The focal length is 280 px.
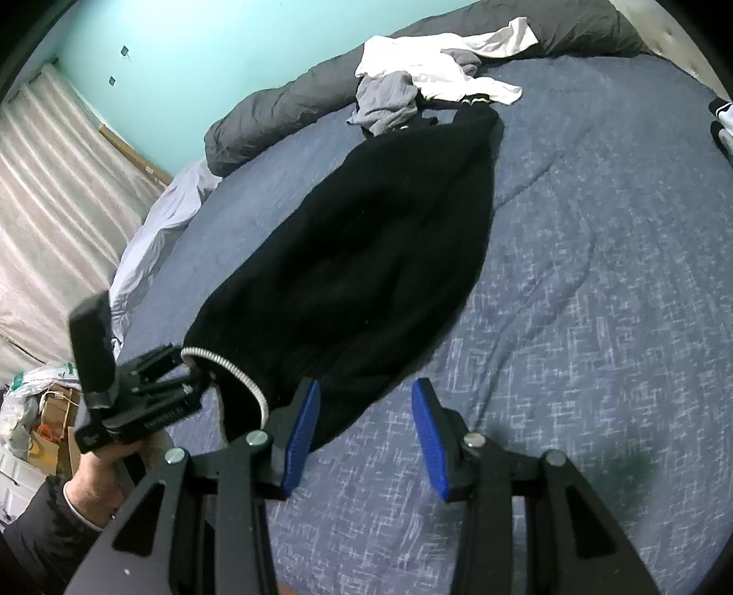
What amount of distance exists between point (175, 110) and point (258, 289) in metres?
1.79

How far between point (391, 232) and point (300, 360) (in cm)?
12.8

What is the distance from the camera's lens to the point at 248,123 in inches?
34.26

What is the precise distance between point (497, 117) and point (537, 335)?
0.39 m

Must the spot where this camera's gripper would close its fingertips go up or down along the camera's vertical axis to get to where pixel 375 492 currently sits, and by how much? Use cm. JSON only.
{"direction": "down", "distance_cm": 10.4}

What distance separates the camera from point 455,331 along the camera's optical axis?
0.799ft

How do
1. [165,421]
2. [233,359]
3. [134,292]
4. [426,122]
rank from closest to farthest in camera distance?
[165,421]
[233,359]
[426,122]
[134,292]

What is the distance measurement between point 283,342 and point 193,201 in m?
1.26

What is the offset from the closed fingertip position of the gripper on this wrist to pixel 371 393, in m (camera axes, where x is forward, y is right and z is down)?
(0.108, 0.005, 0.032)

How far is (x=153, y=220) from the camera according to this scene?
3.675 feet

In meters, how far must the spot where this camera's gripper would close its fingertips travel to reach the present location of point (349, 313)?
0.10

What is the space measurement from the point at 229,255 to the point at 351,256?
46.7 centimetres

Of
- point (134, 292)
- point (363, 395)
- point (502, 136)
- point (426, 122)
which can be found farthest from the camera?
point (134, 292)

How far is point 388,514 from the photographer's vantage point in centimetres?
17.4

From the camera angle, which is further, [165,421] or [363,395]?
[363,395]

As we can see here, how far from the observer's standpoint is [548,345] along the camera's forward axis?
189 millimetres

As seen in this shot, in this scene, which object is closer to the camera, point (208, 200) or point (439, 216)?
point (439, 216)

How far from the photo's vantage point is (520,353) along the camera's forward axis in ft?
0.66

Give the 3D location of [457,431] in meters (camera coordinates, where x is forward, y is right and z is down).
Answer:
(0.083, 0.030, 0.038)

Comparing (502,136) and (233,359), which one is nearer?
(233,359)

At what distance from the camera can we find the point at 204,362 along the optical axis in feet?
0.64

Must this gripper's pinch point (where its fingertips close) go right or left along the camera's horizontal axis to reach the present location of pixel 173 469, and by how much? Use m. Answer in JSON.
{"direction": "left", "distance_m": 0.057}

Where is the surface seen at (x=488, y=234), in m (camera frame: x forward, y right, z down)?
(0.273, 0.133, -0.086)

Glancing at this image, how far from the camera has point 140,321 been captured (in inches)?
28.51

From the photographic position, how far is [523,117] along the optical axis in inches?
13.47

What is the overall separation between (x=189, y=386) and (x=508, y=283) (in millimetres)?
284

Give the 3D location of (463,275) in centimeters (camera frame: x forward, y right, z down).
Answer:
(25.0, 9.2, -3.7)
